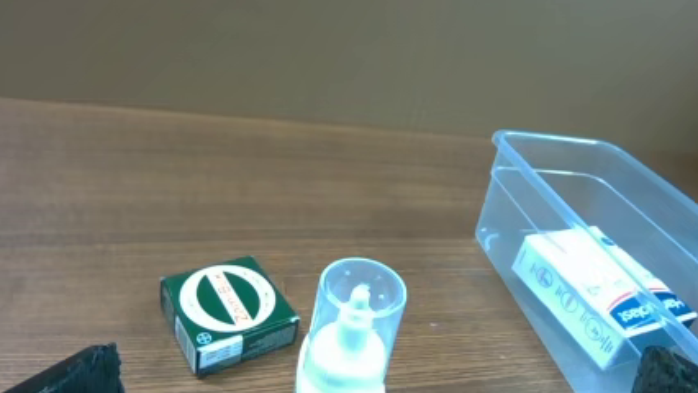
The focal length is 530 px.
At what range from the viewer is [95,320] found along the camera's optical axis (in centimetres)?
32.9

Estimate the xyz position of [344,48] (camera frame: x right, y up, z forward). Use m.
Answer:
(-0.004, 0.166, 0.592)

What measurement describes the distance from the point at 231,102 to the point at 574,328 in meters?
0.427

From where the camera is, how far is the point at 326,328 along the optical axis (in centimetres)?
18.0

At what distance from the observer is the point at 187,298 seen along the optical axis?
1.058 feet

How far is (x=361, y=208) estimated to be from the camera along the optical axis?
0.492 metres

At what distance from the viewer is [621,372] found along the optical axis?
294mm

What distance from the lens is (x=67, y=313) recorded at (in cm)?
32.9

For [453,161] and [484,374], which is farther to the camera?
[453,161]

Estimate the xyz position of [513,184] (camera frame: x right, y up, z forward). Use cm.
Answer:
(13.1, 1.0, 41.5)

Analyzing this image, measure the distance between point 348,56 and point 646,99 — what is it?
43.1 centimetres

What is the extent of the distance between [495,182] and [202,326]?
262 millimetres

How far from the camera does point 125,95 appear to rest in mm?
575

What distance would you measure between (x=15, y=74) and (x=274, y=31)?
259 mm

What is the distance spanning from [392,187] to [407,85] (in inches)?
6.25

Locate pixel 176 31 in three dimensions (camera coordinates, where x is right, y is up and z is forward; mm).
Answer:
(-176, 168, 549)

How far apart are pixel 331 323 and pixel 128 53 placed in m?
0.472

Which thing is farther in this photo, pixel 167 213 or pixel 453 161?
pixel 453 161

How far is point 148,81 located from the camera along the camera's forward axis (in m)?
0.571

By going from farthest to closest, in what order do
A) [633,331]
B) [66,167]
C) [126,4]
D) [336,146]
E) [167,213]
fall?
1. [336,146]
2. [126,4]
3. [66,167]
4. [167,213]
5. [633,331]

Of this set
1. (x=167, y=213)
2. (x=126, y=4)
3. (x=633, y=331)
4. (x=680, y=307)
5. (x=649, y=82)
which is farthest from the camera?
(x=649, y=82)

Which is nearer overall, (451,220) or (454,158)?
(451,220)

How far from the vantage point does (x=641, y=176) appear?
439 mm
